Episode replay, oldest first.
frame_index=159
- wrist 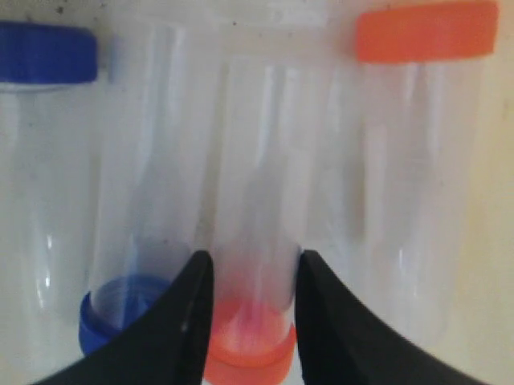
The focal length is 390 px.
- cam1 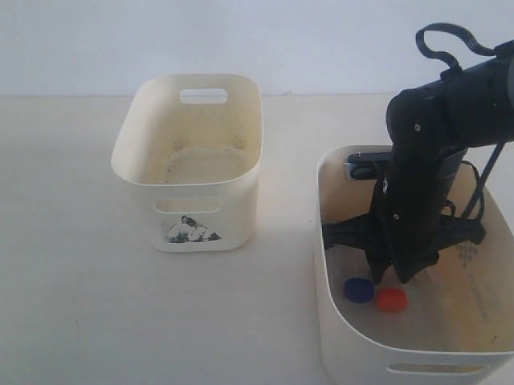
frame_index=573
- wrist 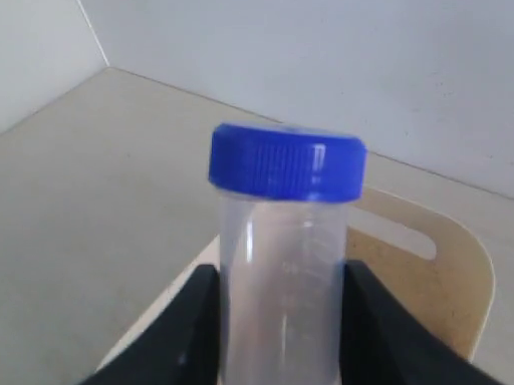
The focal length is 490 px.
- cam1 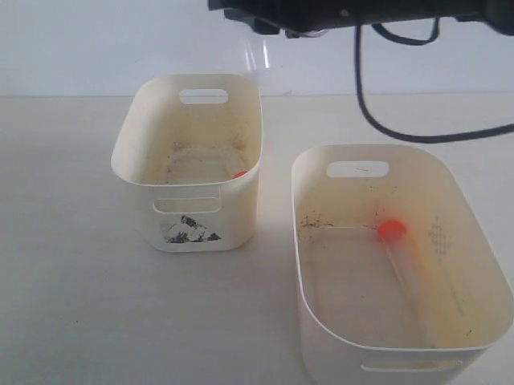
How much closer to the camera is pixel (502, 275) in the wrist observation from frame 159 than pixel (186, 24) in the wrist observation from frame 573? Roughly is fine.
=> 53 centimeters
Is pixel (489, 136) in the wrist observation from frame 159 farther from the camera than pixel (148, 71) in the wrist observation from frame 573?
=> No
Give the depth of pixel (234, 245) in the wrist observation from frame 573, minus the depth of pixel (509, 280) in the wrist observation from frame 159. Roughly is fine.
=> -4 centimeters
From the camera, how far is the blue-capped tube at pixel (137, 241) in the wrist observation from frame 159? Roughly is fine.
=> Approx. 12 centimeters
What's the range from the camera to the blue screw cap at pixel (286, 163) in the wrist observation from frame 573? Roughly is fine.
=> Approx. 10 centimeters
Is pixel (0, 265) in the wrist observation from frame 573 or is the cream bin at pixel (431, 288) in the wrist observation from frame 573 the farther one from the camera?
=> Pixel (0, 265) in the wrist observation from frame 573
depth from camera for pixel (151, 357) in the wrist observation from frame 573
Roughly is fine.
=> Approx. 8 centimeters
